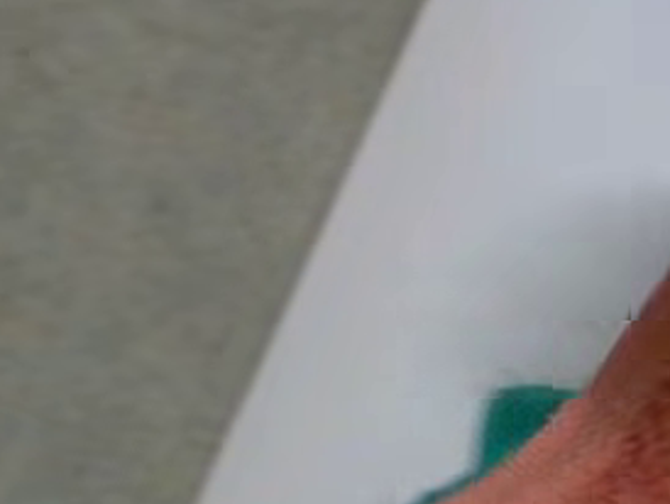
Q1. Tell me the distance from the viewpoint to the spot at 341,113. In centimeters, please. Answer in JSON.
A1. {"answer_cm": 61.0}

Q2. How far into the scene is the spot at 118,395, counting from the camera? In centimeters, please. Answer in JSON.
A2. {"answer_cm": 59.2}

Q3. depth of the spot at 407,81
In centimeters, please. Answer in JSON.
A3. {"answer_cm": 57.9}

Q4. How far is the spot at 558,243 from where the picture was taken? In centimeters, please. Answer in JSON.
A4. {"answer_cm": 35.2}

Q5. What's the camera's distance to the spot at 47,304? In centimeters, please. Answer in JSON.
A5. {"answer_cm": 57.1}

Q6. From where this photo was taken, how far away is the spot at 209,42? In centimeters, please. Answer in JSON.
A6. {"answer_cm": 57.8}

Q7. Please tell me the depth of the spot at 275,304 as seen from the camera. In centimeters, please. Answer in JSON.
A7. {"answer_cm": 61.4}

